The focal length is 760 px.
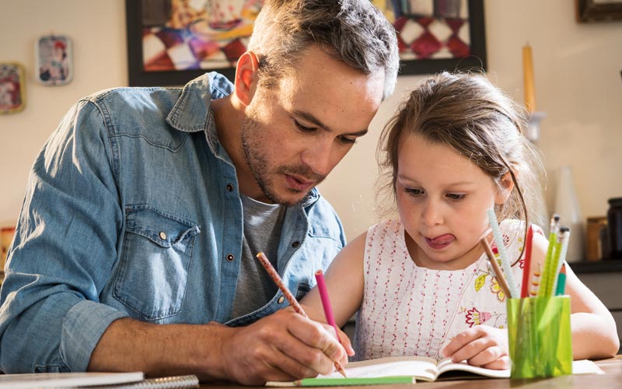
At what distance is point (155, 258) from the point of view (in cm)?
135

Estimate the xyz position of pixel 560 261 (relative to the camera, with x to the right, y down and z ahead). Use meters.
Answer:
(0.29, 0.08, 0.89)

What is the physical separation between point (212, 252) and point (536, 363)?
71 cm

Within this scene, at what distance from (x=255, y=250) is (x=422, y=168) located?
42 cm

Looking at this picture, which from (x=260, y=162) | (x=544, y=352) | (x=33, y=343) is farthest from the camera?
(x=260, y=162)

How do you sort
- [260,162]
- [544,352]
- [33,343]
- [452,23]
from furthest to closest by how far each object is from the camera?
[452,23] → [260,162] → [33,343] → [544,352]

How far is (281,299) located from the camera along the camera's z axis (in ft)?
4.90

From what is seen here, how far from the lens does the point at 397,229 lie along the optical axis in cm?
155

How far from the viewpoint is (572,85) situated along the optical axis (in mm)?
2904

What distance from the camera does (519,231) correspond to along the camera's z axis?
145 cm

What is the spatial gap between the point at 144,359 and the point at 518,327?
0.52m

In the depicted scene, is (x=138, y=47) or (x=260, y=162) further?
(x=138, y=47)

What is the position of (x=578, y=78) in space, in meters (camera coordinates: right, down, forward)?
(1.03, -0.45, 2.90)

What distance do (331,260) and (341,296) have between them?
261 mm

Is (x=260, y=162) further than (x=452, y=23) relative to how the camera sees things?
No

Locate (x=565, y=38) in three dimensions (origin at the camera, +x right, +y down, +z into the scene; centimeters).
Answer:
(98, -60, 291)

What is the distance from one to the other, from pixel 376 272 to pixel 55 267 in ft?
2.01

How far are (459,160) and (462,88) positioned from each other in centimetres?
19

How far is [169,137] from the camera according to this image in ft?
4.76

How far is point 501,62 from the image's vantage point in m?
2.92

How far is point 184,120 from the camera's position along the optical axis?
1.48 meters

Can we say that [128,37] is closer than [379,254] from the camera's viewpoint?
No

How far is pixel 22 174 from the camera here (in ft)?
10.0
